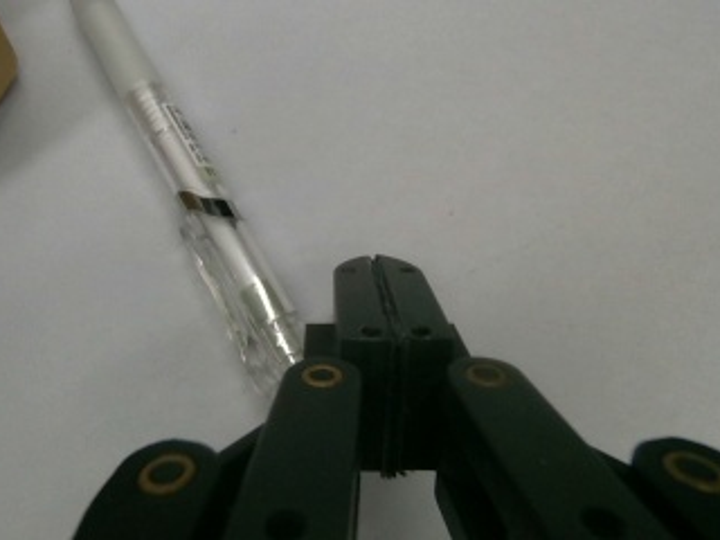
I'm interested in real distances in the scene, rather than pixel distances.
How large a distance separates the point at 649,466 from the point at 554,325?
6.5 cm

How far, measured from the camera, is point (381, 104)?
135 millimetres

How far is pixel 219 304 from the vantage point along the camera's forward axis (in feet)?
0.368

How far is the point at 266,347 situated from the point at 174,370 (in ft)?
0.070

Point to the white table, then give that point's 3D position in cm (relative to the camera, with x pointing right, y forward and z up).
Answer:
(574,145), at (5.8, 13.8, 3.4)

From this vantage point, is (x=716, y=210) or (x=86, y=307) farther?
(x=716, y=210)

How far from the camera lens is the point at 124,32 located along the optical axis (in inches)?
5.00

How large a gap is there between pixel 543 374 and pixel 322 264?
5.8cm

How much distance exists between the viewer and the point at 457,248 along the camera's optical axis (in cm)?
12.4

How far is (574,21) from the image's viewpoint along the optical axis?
0.153 metres

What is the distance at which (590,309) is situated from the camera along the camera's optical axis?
124 mm

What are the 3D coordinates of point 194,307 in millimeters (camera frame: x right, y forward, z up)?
(-39, 111, -9)

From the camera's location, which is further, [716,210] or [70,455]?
[716,210]

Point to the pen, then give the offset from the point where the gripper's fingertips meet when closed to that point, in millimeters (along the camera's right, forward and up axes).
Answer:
[183, 178], offset (-42, -2, 29)

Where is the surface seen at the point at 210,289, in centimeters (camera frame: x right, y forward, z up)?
(-3.5, 11.3, -0.5)

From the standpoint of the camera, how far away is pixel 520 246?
0.127 metres

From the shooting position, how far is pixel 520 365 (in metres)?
0.117

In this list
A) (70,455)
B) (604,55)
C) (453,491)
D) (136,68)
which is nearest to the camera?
(453,491)

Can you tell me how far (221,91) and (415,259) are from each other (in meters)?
0.069
